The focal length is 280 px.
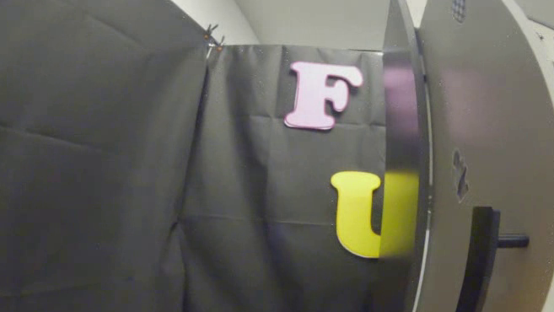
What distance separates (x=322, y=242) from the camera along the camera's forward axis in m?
0.87

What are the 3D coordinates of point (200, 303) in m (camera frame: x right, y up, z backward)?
(-0.282, -0.575, -0.788)

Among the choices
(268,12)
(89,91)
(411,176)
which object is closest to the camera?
(411,176)

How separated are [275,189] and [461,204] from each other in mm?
725

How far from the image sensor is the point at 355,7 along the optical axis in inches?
84.79

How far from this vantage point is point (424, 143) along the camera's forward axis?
0.36 m

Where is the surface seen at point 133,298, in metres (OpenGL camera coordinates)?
(-0.436, -0.453, -0.608)

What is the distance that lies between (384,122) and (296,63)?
0.48 meters

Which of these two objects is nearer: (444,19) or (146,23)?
(444,19)

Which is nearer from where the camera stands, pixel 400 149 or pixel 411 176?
pixel 411 176

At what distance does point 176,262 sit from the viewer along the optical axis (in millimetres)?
828

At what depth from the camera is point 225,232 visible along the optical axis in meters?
0.88

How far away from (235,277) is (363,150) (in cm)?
70.3

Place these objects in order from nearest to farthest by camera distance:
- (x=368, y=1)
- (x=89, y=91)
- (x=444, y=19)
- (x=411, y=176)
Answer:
(x=444, y=19) → (x=411, y=176) → (x=89, y=91) → (x=368, y=1)

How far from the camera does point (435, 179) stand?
34.8cm

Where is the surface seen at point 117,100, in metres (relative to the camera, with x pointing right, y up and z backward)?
(-0.473, 0.205, -0.694)

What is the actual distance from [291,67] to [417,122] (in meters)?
0.86

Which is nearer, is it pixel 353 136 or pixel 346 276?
pixel 346 276

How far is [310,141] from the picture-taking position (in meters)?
1.01

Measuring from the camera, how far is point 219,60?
116.6 centimetres

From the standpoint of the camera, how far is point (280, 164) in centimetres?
97.5

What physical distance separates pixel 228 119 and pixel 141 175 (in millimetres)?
427

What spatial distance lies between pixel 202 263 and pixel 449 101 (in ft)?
2.91
